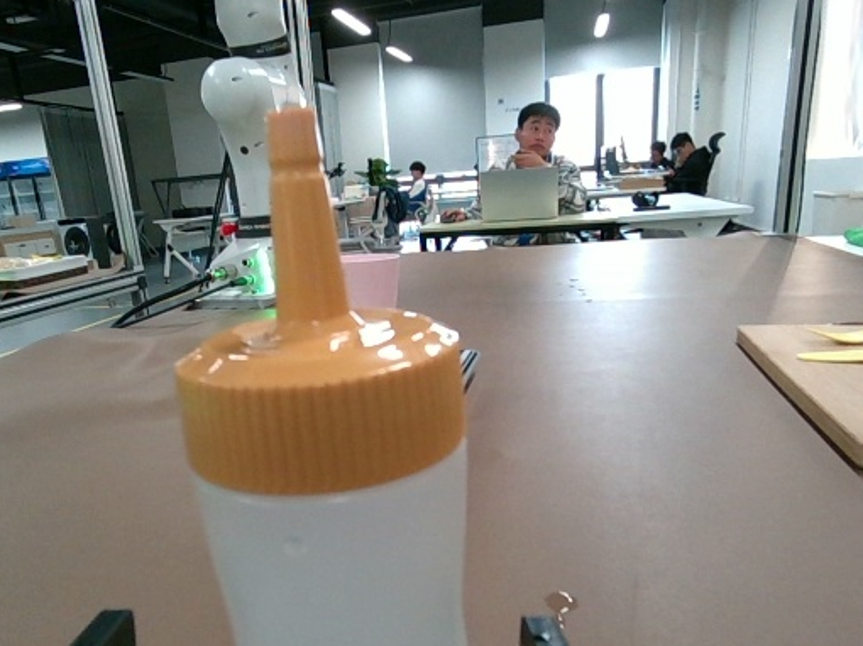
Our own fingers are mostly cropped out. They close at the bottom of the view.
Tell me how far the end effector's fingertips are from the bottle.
~8.2cm

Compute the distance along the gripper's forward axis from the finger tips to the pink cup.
~43.1cm

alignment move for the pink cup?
0.9cm right, then 11.4cm up

